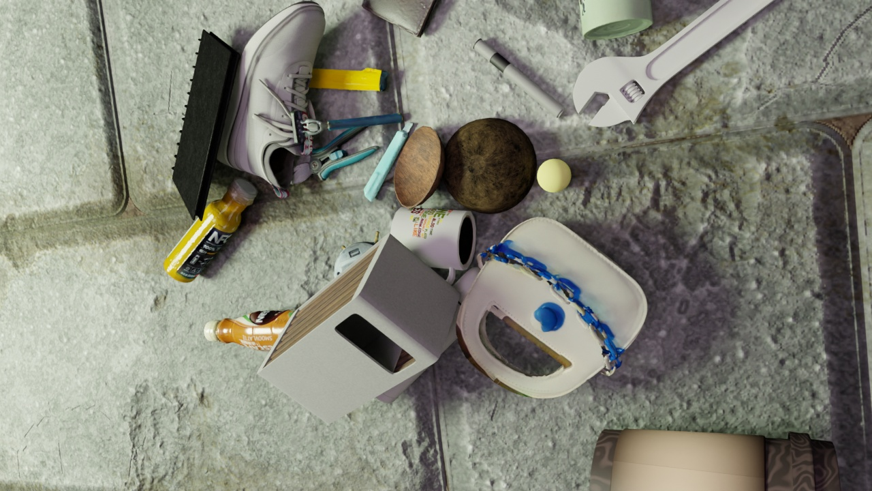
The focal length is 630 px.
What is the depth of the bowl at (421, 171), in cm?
79.5
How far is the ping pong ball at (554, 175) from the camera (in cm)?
74.9
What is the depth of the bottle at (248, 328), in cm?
91.8
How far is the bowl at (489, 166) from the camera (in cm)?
77.1
